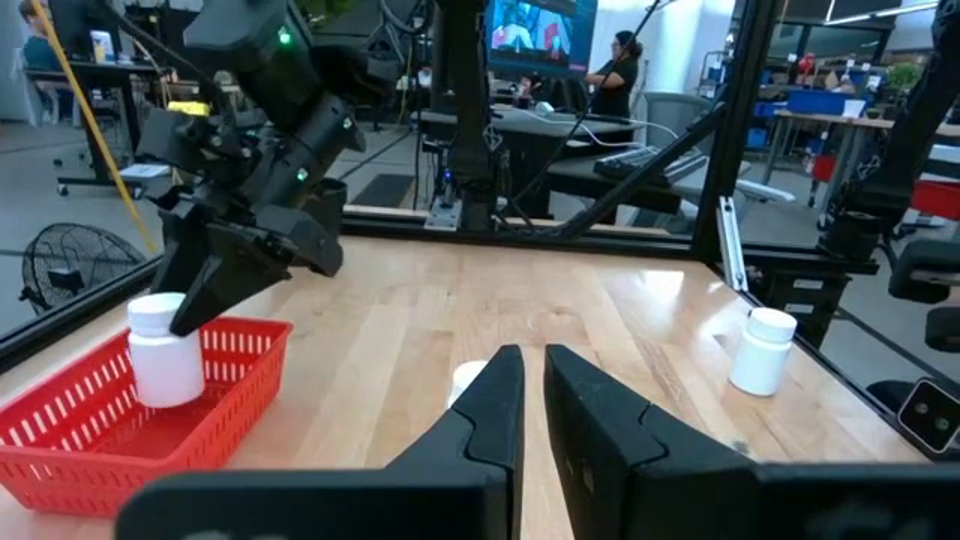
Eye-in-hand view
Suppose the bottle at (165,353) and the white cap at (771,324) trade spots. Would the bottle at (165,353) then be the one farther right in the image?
Yes

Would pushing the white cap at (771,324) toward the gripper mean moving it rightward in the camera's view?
No

